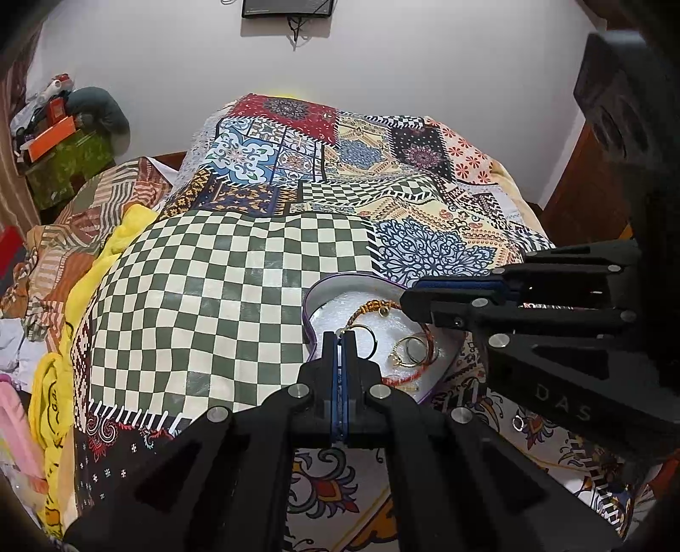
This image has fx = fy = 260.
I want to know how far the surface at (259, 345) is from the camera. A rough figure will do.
16 cm
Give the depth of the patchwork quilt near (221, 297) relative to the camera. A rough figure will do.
17 cm
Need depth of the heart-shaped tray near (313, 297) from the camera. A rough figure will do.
16 cm
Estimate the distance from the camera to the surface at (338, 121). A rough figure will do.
56 cm
